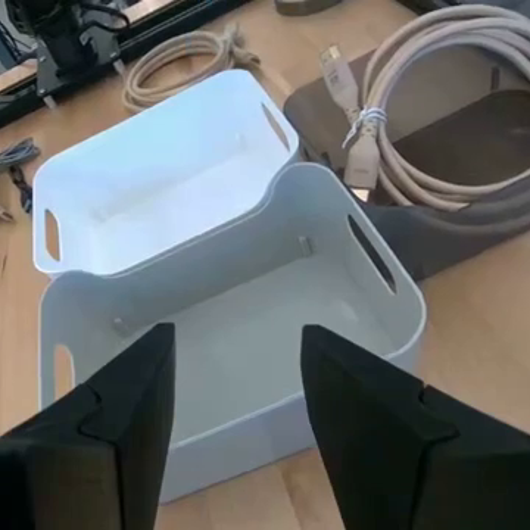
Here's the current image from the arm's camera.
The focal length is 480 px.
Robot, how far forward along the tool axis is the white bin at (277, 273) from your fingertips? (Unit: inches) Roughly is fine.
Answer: 9 inches
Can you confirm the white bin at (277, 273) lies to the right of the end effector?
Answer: yes
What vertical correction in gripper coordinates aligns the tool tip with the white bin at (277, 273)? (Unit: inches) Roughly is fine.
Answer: 3 inches down
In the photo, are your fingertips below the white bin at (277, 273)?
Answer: yes
